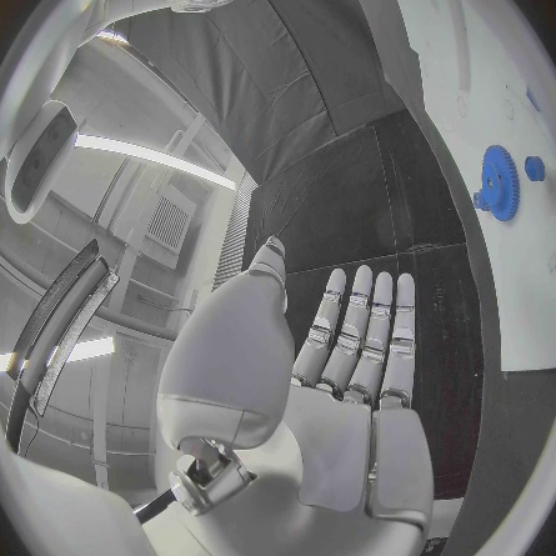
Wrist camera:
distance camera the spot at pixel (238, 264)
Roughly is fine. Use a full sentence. The photo places the spot at pixel (238, 264) at a depth of 52 inches.
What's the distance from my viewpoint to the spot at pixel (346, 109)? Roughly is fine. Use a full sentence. Along the camera's viewing axis, the spot at pixel (346, 109) is 31 inches out.
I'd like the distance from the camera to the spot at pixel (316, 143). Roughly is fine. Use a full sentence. The spot at pixel (316, 143) lies at roughly 40 inches from the camera.
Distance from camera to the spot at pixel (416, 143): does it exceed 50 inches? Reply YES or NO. NO
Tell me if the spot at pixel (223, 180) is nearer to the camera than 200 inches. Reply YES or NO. YES
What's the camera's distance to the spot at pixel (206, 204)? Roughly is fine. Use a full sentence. From the viewpoint of this photo, the spot at pixel (206, 204) is 90 inches away.
